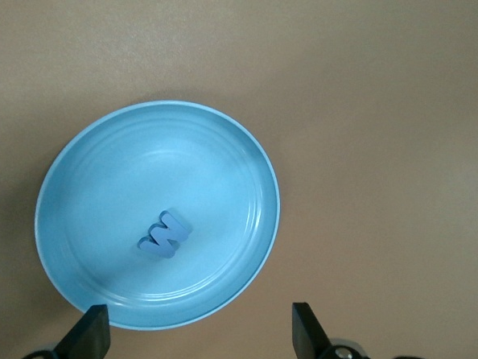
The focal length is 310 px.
Input: Sideways and up-down adjustment to point the claw at the blue plate located at (157,219)? Answer in mm. Reply in plain English.
Output: 44 millimeters to the left and 26 millimeters up in the gripper's own frame.
Input: From the tips of the fingers, how far forward along the approach axis is the blue plate located at (157,219)? Answer in mm. Tell me briefly.
Output: 110 millimeters from the fingertips.
